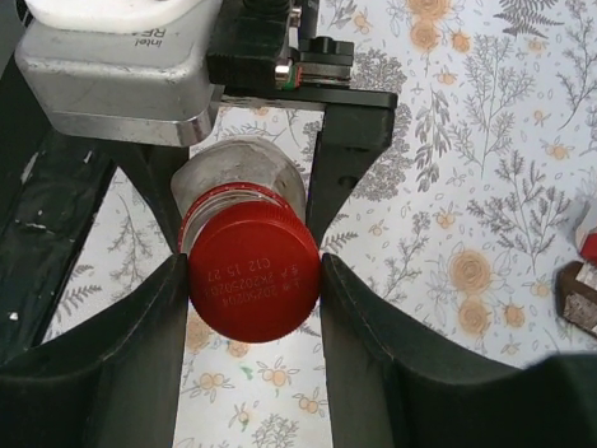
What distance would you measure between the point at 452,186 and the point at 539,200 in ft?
0.286

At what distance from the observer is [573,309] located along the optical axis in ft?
1.532

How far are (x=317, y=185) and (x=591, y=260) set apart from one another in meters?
0.387

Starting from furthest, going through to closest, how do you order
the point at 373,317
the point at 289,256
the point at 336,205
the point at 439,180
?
the point at 439,180
the point at 336,205
the point at 289,256
the point at 373,317

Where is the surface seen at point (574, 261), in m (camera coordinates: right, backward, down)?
(0.258, -0.487, 0.035)

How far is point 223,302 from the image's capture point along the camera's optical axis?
14.4 cm

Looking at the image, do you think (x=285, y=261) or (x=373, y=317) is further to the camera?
(x=285, y=261)

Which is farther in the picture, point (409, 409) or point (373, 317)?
point (373, 317)

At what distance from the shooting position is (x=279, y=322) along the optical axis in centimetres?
14.6

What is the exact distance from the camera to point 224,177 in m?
0.204

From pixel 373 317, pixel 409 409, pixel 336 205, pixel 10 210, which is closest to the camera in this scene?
pixel 409 409

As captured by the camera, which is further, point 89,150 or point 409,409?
point 89,150

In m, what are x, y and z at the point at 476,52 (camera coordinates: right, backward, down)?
(0.182, -0.518, -0.176)

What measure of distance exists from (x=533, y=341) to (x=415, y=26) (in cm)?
32.5

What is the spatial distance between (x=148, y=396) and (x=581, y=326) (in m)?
0.468

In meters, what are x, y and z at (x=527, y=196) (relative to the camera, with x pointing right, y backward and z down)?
(0.220, -0.497, -0.027)

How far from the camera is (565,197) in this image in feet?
1.651

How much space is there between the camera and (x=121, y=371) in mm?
79

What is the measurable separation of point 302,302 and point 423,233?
34.8 cm

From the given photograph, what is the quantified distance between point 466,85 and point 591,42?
0.156m

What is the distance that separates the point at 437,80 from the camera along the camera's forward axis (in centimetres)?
50.5

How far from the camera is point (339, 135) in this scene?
15.8cm

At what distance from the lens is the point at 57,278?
416 mm
